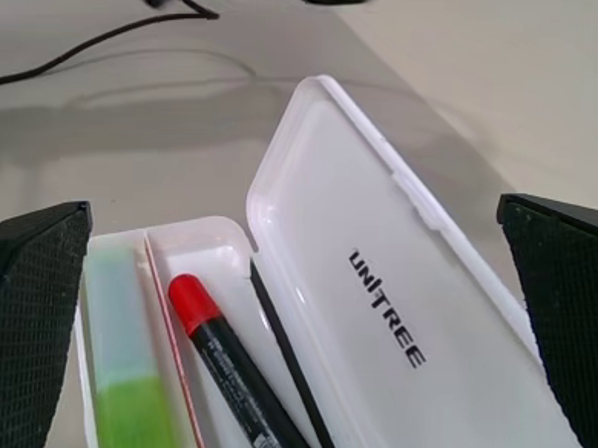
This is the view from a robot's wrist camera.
Compare the depth of the surface at x=416, y=316 and the surface at x=546, y=329. Which is farther? The surface at x=416, y=316
Depth estimate for the surface at x=591, y=324, please. 81 mm
How far does the camera sit from the surface at x=333, y=322? 258 mm
How far does the camera sit from the surface at x=160, y=256? 307 mm
What's the z-distance of the surface at x=339, y=442 from the camera? 240 mm
How far would I have to move to get from the surface at x=339, y=442 to the surface at x=416, y=316 in a straight line? 61 mm
Range to the surface at x=19, y=384? 70 mm
